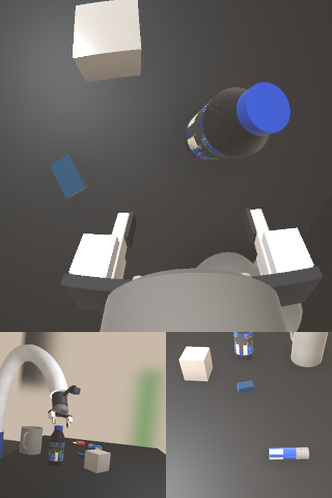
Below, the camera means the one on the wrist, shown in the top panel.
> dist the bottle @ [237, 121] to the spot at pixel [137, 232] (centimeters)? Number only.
16.2
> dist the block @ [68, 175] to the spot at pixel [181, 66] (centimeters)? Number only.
16.8
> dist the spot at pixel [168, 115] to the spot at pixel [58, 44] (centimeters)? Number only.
16.1
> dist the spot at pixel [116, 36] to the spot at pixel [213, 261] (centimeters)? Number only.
24.1
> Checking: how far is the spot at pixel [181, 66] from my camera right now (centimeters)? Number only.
25.2
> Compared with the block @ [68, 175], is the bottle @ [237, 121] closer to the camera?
Yes.
